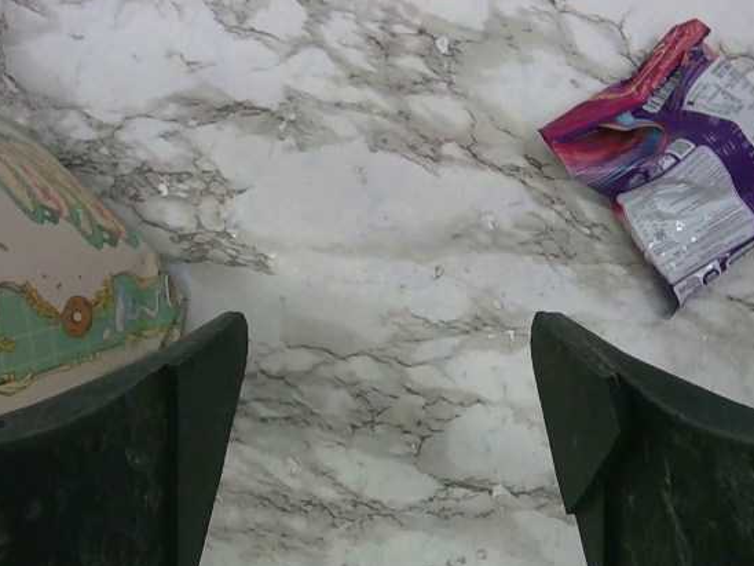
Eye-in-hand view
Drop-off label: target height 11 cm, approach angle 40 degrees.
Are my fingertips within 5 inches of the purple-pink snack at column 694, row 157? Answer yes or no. No.
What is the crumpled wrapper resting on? It is resting on the marble-patterned surface.
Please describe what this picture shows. Two dark gripper fingers are positioned above a white and grey marble-patterned surface, with a crumpled shiny wrapper at the upper right and a beige and green patterned item at the left.
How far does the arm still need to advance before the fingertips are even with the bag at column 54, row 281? 2.2 inches.
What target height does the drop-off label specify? 11 cm
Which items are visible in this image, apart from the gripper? A purple and pink packet and a patterned fabric item
